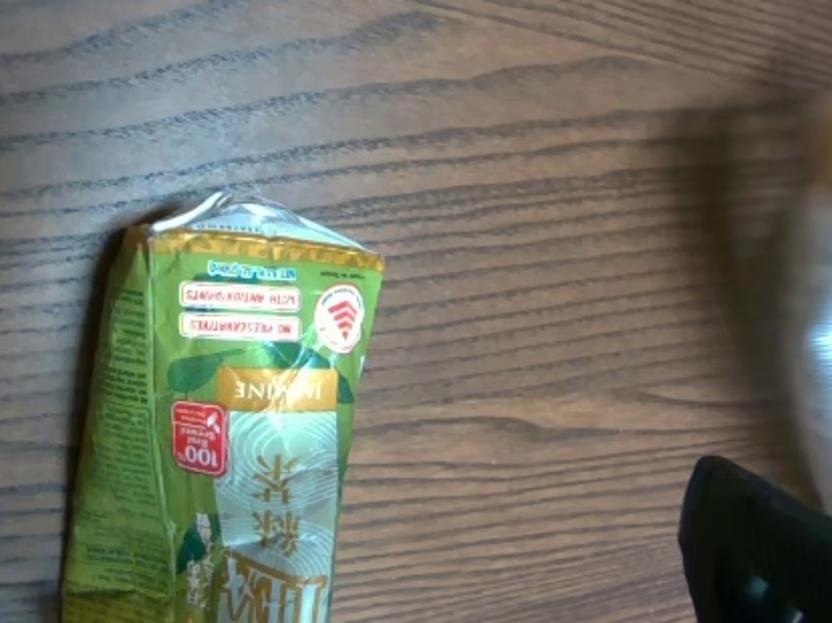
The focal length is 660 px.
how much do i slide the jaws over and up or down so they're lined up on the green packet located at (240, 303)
1.7 centimeters to the left and 0.7 centimeters up should do it.
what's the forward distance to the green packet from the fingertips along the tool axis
4.3 centimeters.
